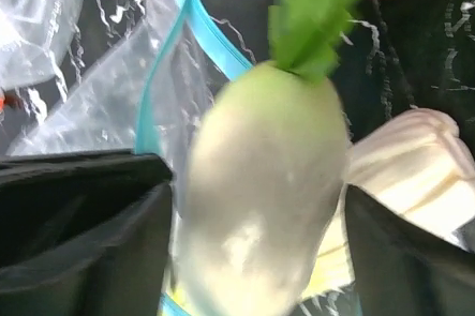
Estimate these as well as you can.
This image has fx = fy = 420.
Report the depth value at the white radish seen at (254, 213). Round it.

about 13 centimeters

